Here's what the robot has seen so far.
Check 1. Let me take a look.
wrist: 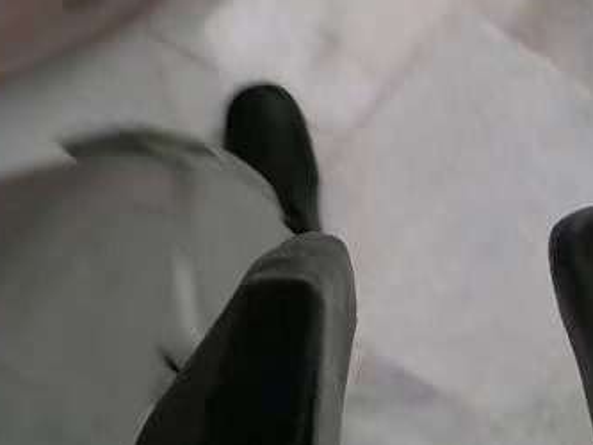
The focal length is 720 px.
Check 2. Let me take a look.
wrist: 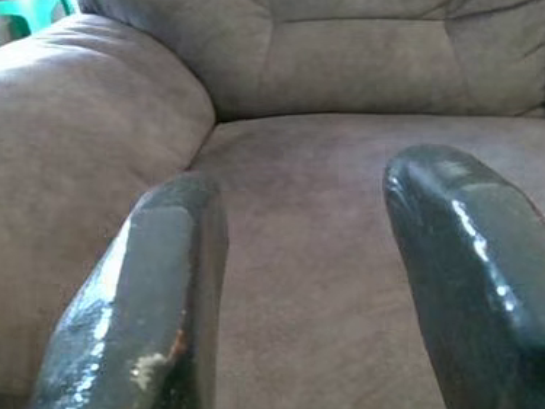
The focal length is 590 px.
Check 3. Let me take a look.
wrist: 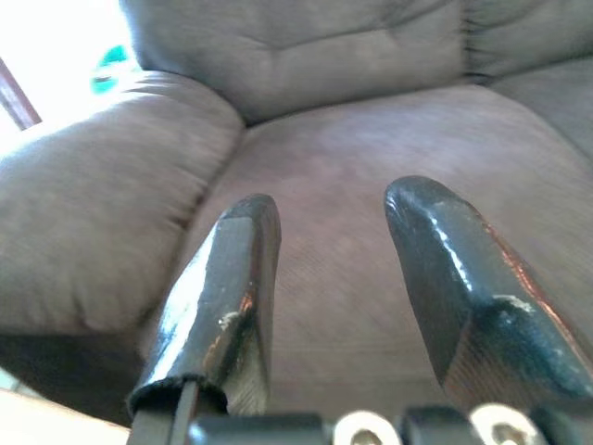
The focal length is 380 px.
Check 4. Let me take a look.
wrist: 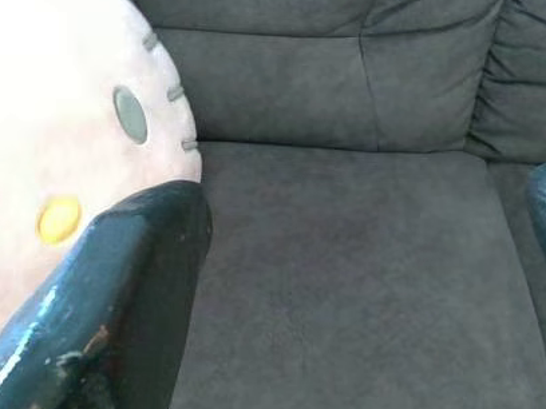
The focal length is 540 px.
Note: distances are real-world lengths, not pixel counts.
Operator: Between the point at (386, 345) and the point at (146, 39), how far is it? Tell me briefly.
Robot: Straight line: 0.311 m.
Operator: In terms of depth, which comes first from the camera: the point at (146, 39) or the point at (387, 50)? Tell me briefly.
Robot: The point at (146, 39) is nearer.
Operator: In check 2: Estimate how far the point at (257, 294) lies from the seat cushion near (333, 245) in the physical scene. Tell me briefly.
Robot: It's about 0.081 m.
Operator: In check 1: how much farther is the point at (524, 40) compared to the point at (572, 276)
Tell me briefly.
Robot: By about 0.503 m.
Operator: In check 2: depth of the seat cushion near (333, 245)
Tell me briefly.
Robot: 0.495 m.
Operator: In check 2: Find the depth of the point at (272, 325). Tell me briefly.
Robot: Estimated at 0.438 m.
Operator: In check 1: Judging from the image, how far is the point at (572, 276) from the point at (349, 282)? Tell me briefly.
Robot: 0.029 m
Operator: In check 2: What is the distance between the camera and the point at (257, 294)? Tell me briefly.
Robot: Close to 0.458 m.
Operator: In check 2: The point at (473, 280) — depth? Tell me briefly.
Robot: It's roughly 0.068 m from the lens.
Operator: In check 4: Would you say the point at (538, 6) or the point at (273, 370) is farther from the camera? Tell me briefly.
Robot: The farther one is the point at (538, 6).
